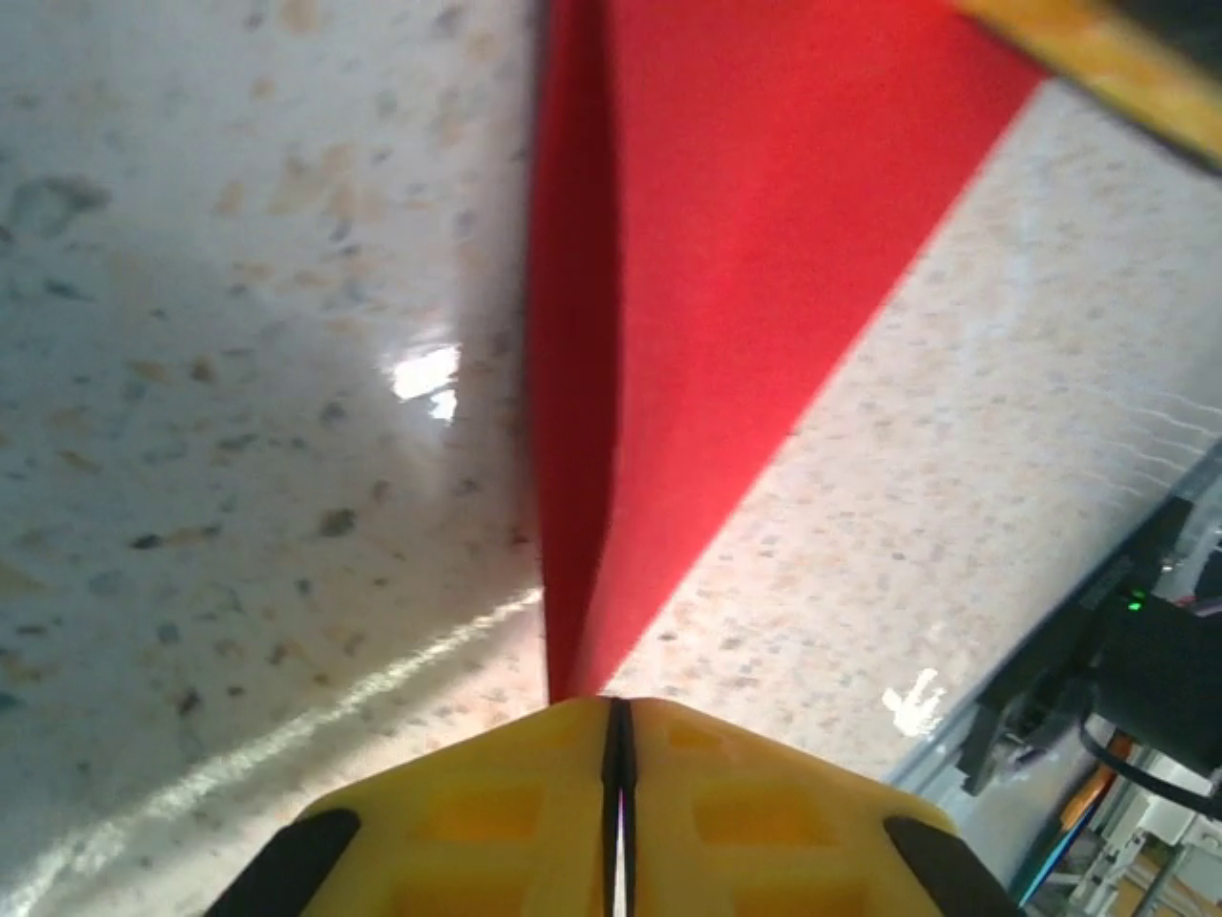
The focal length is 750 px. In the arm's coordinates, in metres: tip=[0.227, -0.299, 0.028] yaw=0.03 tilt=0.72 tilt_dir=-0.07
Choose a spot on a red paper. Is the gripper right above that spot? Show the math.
Red paper: pixel (707, 287)
Going straight down, the gripper lands at: (560, 673)
Gap right in the picture ≈ 0.020 m
Gap up in the picture ≈ 0.050 m
Picture right, in the arm's axes = (cos(yaw), sin(yaw)) = (cos(0.03), sin(0.03)) = (1.000, 0.030)
Picture up, in the arm's axes = (-sin(yaw), cos(yaw)) = (-0.030, 1.000)
Move = gap right × picture right + gap up × picture up = 0.020 × (1.000, 0.030) + 0.050 × (-0.030, 1.000) = (0.018, 0.051) m
New position = tip + move = (0.227, -0.299) + (0.018, 0.051) = (0.245, -0.248) m
Length of the move = √(0.018² + 0.051²) = 0.054 m
Lined up (within 0.02 m)? 0.054 ≥ 0.02, so no
